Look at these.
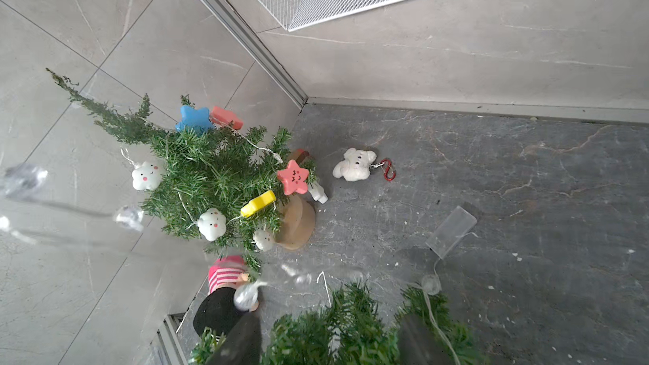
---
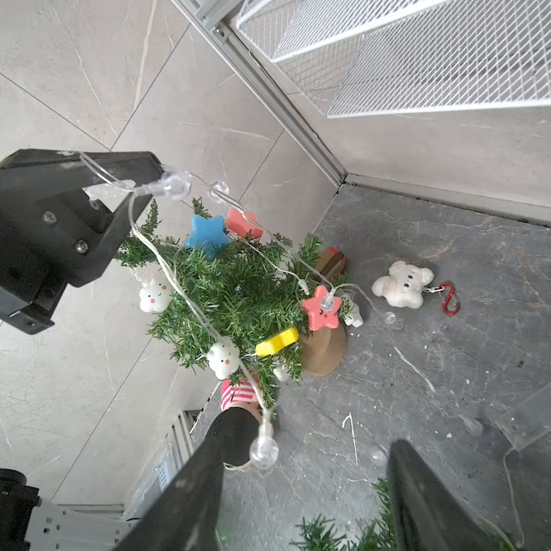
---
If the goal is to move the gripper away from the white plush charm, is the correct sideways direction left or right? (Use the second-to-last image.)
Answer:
right
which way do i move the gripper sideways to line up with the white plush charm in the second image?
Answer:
right
